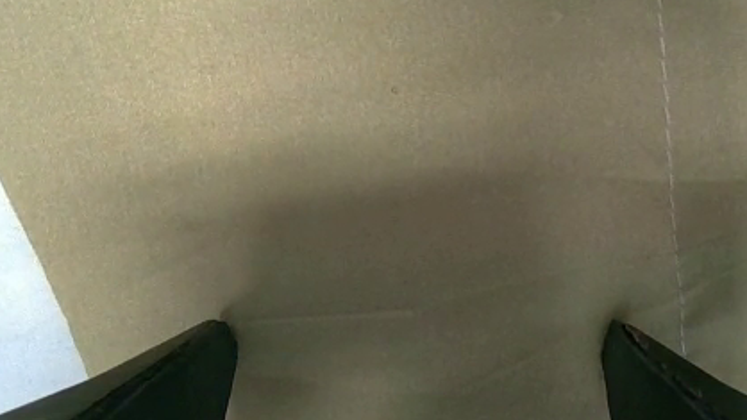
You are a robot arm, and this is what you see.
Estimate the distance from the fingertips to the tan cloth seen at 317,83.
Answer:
approx. 6 cm
